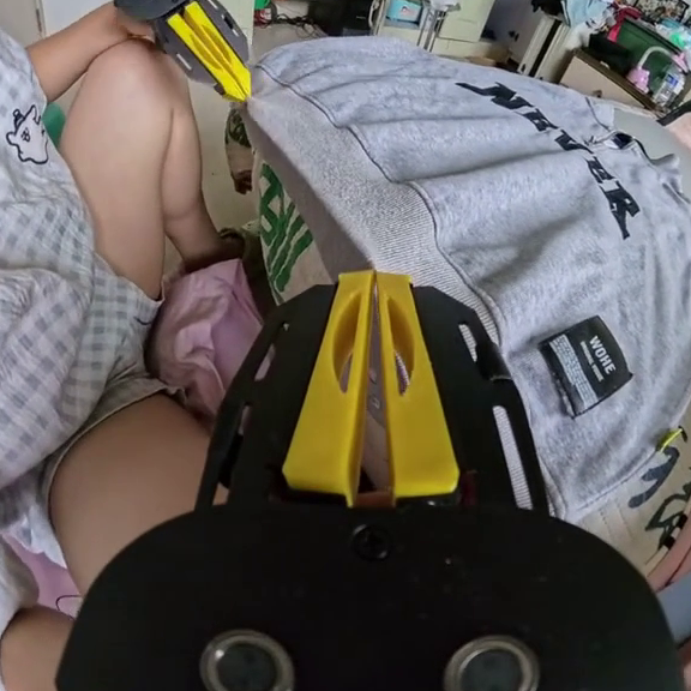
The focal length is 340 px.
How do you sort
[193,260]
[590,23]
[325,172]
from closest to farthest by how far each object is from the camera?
[325,172], [193,260], [590,23]

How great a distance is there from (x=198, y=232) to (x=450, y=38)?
251.6 centimetres

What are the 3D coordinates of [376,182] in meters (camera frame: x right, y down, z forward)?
(0.024, -0.132, 0.254)

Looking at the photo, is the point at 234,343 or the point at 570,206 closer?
the point at 570,206

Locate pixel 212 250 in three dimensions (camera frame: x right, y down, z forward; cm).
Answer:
(-26.8, -18.1, 63.1)

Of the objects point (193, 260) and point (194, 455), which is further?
point (193, 260)

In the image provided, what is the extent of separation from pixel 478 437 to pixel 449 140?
31.8 centimetres

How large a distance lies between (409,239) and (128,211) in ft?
1.230

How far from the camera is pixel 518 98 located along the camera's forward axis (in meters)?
0.400

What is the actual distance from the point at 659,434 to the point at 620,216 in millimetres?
271

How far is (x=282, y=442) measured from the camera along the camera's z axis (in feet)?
0.234

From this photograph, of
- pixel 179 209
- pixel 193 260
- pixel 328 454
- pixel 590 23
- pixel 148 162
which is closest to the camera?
pixel 328 454

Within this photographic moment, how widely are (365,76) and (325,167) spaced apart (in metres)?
0.181

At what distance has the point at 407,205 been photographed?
241mm

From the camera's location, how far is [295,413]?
0.250 feet

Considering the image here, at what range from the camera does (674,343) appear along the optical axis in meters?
0.232

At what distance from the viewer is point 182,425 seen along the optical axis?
0.348 meters

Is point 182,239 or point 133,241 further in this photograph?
point 182,239

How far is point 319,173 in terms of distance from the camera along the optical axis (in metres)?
0.282

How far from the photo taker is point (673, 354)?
225mm

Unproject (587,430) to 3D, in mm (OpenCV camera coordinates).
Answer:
(161, 64, 194)

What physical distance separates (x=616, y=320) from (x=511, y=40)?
320.0cm

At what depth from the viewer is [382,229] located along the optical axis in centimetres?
25.0
